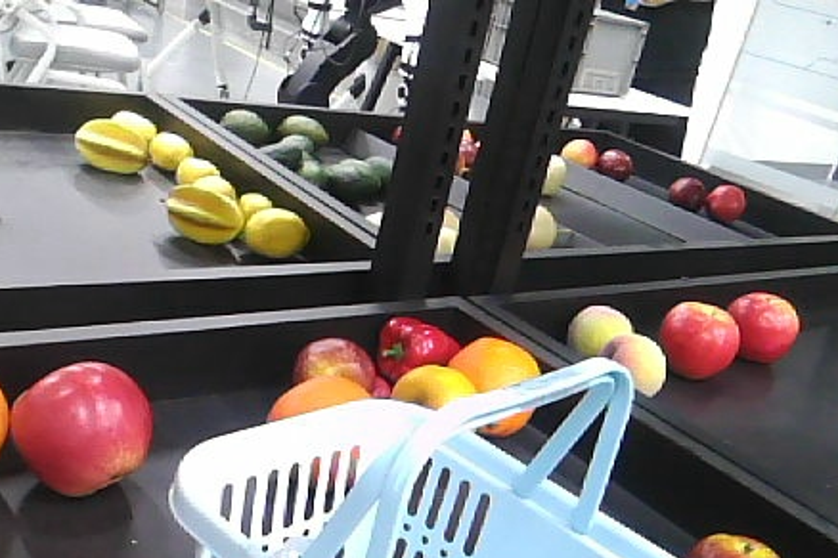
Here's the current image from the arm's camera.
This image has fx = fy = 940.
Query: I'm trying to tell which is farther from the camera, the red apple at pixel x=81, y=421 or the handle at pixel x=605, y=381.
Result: The red apple
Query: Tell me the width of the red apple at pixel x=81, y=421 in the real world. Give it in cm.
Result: 9.5 centimetres
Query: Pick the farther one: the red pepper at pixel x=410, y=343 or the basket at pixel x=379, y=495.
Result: The red pepper
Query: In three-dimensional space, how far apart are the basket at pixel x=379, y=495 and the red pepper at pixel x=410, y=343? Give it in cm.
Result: 57.1 centimetres
